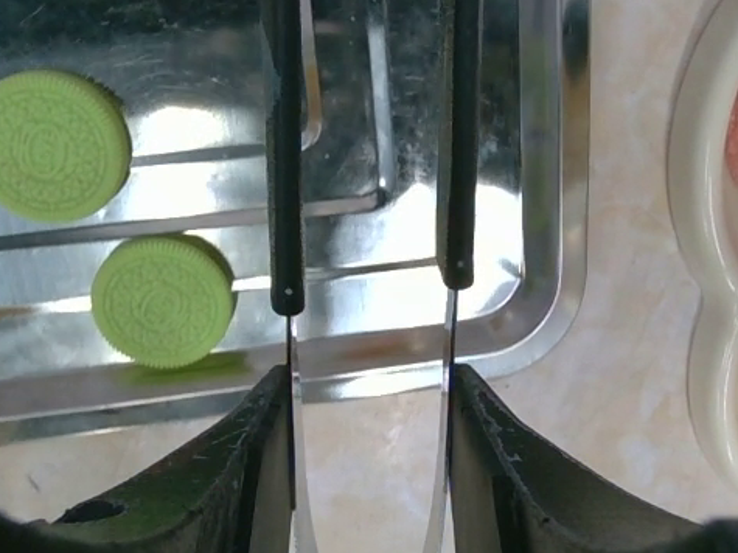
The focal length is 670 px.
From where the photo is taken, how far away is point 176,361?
8.88 inches

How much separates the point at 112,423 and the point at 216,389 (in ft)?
0.121

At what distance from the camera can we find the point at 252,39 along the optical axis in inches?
8.09

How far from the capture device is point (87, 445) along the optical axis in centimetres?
24.0

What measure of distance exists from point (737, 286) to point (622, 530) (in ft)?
0.655

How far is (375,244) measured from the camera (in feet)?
0.751

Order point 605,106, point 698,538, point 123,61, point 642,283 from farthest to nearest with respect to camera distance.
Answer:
point 642,283 > point 605,106 > point 123,61 > point 698,538

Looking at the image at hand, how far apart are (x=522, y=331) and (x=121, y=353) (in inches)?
5.46

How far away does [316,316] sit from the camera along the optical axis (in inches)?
9.22

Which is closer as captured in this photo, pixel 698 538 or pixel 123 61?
pixel 698 538

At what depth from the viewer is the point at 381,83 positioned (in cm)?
21.3

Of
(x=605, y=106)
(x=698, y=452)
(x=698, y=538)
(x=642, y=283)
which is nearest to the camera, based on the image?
(x=698, y=538)

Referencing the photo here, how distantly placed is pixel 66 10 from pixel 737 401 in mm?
265

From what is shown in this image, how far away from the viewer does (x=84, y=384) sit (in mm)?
229

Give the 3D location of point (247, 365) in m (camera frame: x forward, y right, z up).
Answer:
(0.234, -0.042, -0.031)

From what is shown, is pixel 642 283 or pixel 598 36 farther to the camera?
pixel 642 283

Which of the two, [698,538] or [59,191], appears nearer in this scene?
[698,538]

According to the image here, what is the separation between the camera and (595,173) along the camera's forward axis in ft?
0.757

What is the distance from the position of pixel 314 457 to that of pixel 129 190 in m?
0.116

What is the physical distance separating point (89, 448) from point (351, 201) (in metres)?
0.128

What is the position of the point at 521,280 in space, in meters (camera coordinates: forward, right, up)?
(0.238, 0.054, -0.001)

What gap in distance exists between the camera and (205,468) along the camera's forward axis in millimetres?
89

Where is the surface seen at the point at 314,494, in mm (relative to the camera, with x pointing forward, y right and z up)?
(257, -21, -83)
